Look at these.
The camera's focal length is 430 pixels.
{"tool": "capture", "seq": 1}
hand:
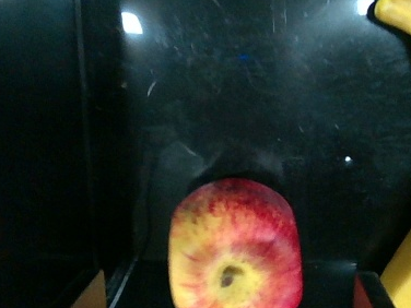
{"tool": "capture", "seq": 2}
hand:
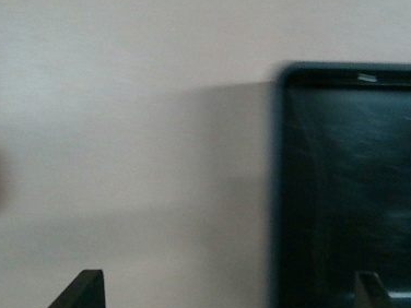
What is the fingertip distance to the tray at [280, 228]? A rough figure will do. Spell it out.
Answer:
eighteen centimetres
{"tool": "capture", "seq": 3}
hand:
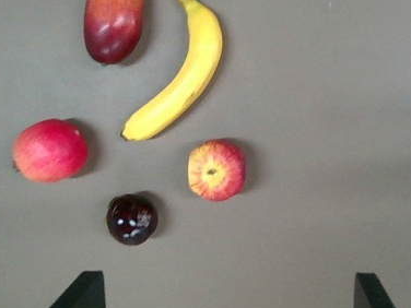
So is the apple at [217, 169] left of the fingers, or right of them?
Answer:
left
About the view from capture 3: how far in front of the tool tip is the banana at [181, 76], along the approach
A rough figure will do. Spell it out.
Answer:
thirty-three centimetres
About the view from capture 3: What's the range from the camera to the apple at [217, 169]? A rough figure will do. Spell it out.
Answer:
forty-seven centimetres
